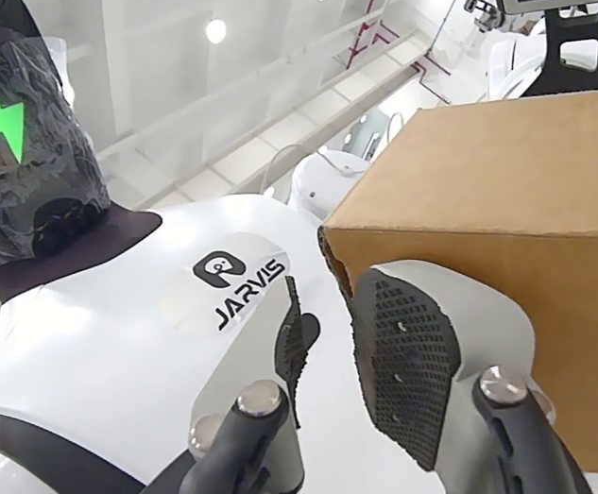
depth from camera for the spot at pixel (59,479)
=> Depth: 30.7 centimeters.
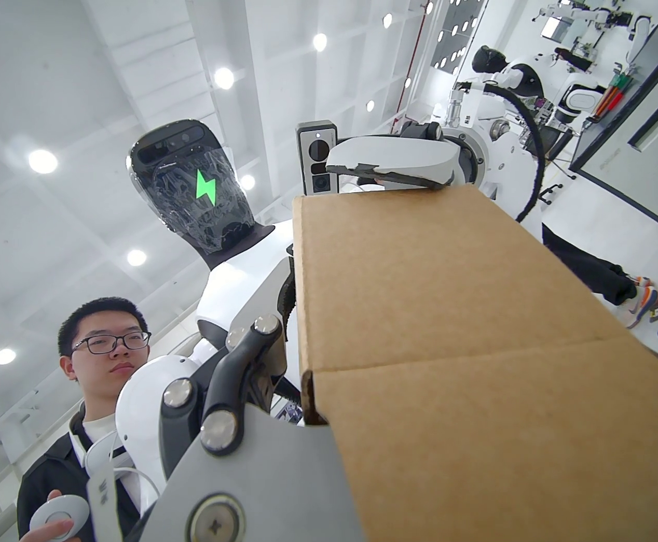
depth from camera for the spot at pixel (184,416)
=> Depth: 6.3 centimeters.
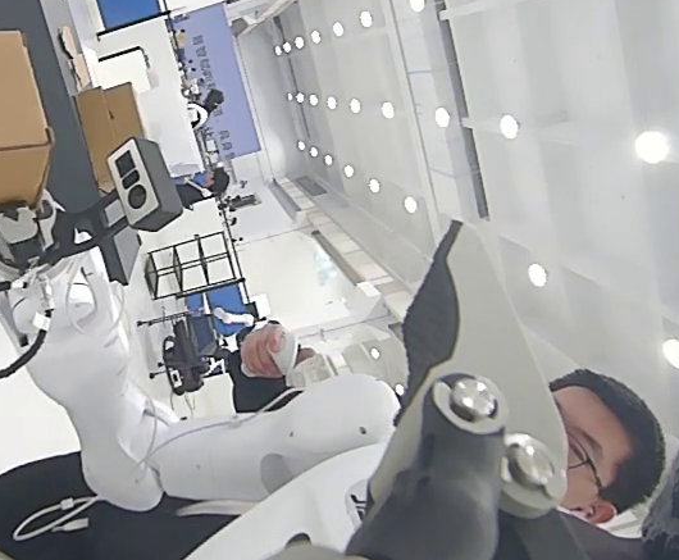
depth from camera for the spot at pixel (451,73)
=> Depth: 712.5 centimeters.
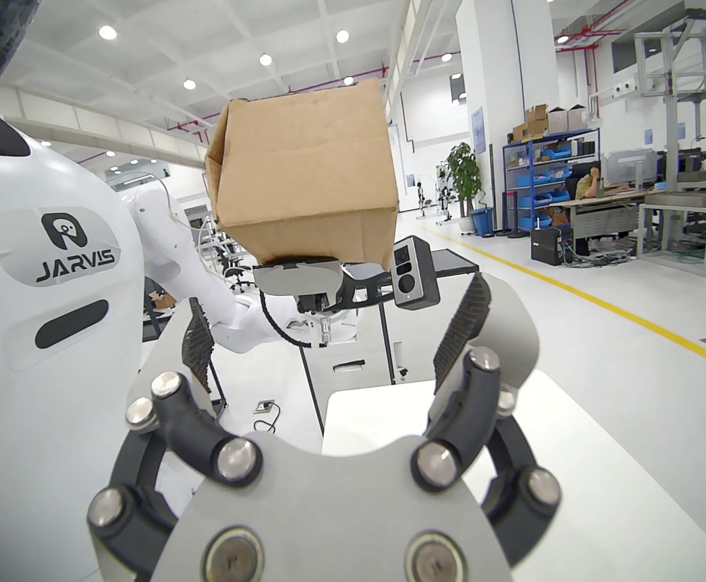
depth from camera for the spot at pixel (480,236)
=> Depth: 509.9 centimeters.
